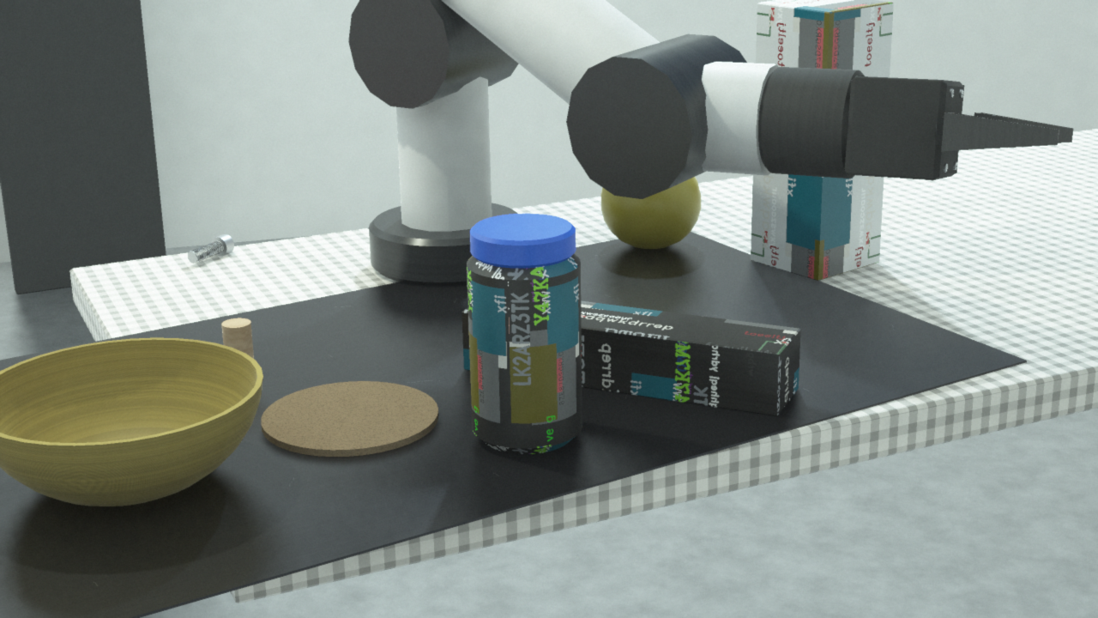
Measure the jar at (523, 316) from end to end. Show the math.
Actual span ≈ 12.9 cm
Edges: (522, 213), (526, 453)
Span in the image = √((526 - 522)² + (453 - 213)²) = 240 px
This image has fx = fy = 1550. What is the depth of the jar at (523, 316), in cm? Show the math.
Distance = focal length × actual span / span in the image = 1550 × 12.9 / 240 = 83.3 cm
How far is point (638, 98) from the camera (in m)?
0.94
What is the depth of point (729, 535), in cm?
261.9
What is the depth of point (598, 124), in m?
0.96
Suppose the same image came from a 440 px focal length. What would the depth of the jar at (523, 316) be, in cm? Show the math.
Distance = focal length × actual span / span in the image = 440 × 12.9 / 240 = 23.6 cm
